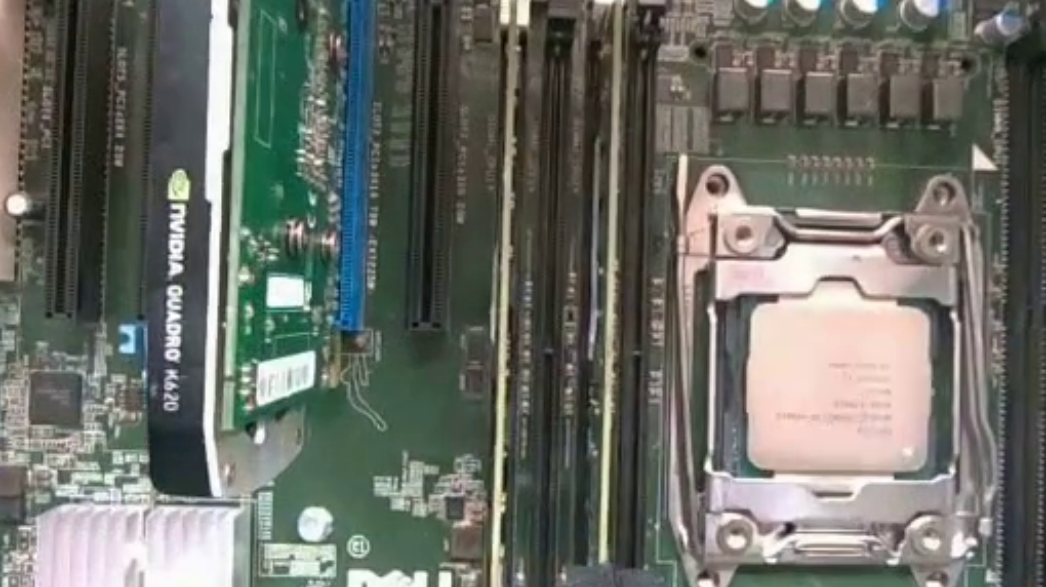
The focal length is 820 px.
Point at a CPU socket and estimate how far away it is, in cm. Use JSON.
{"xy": [837, 384], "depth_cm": 18.9}
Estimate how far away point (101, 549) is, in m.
0.178
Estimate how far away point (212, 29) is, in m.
0.123
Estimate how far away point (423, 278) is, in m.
0.187
